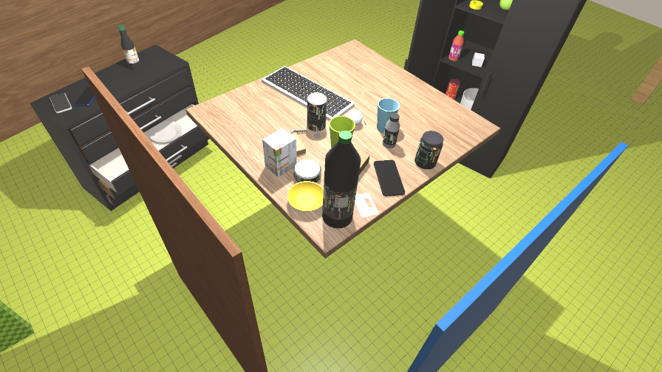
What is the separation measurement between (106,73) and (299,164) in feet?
4.885

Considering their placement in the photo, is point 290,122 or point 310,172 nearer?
point 310,172

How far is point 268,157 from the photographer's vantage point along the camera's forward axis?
4.047ft

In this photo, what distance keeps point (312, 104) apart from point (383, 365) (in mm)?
1212

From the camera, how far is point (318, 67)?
1.672m

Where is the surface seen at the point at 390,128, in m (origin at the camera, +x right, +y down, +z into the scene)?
(0.192, -0.185, 1.309)

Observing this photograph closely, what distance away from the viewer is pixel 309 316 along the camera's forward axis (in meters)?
1.946

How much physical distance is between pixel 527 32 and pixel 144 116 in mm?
1980

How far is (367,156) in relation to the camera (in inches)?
50.86

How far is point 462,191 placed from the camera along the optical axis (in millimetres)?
2524

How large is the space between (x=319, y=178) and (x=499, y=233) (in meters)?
1.495

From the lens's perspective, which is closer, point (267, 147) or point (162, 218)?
point (267, 147)

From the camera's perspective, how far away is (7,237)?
215.3 centimetres

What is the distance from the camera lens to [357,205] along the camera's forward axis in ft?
3.936

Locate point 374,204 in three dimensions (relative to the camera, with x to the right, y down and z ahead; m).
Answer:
(0.128, 0.054, 1.206)

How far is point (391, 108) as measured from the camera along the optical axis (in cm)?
140.5

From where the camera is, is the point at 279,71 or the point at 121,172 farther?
the point at 121,172

